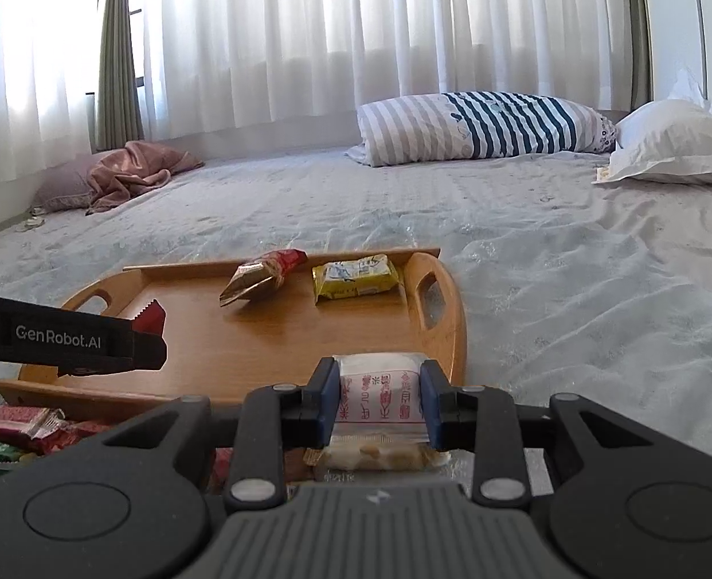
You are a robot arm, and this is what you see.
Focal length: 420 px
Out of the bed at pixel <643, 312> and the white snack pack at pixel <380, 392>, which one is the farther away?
The bed
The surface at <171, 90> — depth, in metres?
About 1.613 metres
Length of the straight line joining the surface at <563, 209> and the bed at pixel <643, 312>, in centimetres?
About 39.4 centimetres
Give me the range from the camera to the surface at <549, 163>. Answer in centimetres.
About 106.8 centimetres
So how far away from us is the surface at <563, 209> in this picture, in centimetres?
About 65.9 centimetres
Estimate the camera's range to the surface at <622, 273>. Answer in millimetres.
About 385 millimetres
